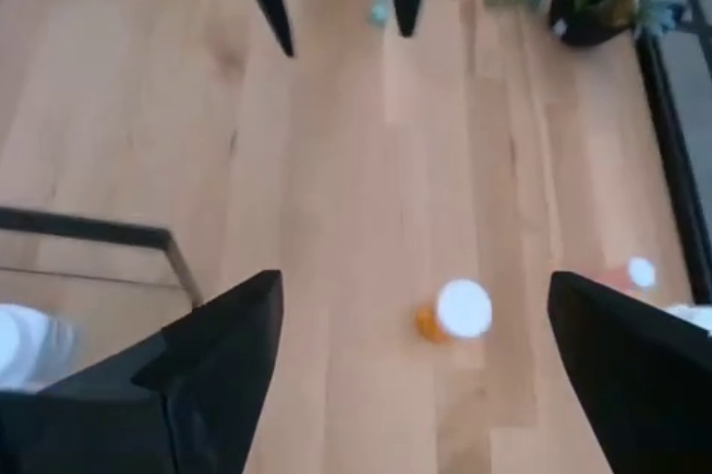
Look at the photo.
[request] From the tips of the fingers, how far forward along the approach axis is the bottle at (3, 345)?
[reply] ~11.1 cm
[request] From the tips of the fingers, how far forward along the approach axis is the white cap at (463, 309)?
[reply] ~23.1 cm
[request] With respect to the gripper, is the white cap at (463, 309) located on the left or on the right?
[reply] right
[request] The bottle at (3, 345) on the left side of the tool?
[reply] yes
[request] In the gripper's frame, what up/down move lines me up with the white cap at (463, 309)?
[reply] down: 14.5 cm
